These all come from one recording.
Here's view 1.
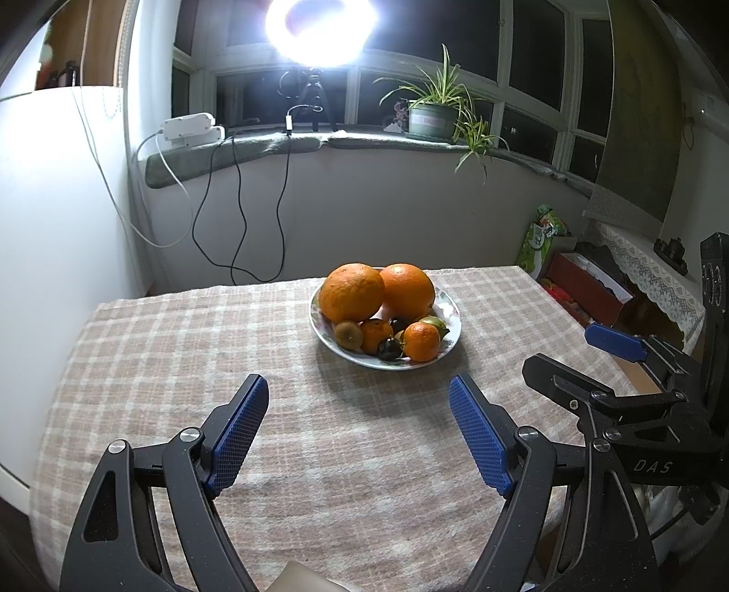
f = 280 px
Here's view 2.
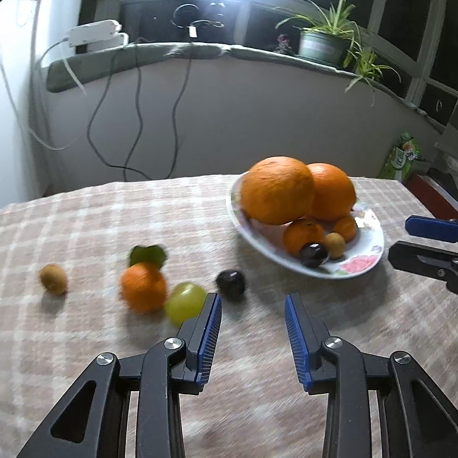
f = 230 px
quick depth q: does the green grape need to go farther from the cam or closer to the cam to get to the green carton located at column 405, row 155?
Farther.
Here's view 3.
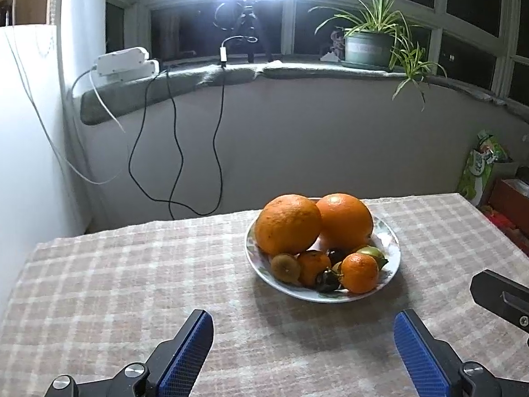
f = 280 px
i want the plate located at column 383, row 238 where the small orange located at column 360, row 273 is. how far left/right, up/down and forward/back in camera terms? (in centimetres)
Left by 4.7 centimetres, down by 3.1 centimetres, back by 9.2 centimetres.
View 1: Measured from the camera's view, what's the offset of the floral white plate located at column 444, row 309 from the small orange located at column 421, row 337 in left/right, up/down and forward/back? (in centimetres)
Right by 5.0 centimetres, up by 2.3 centimetres, forward by 9.2 centimetres.
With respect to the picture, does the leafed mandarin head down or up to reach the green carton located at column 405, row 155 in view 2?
Up.
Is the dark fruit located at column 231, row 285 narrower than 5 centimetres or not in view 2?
Yes.
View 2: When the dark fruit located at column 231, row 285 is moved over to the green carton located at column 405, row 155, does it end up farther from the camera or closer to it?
Farther.
